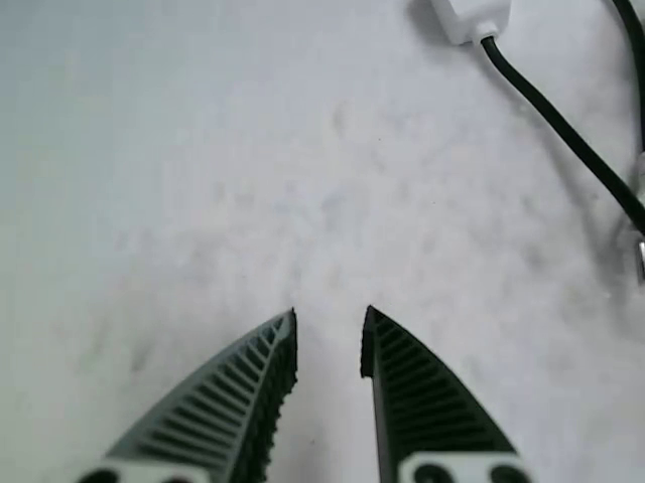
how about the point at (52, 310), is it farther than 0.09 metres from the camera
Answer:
Yes.
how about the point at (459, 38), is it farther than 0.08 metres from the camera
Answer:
Yes.
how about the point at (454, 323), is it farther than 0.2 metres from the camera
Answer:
No.
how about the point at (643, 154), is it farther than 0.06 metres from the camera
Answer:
Yes.
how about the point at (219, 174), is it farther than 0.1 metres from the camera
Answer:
Yes.
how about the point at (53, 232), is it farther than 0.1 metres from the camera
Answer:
Yes.
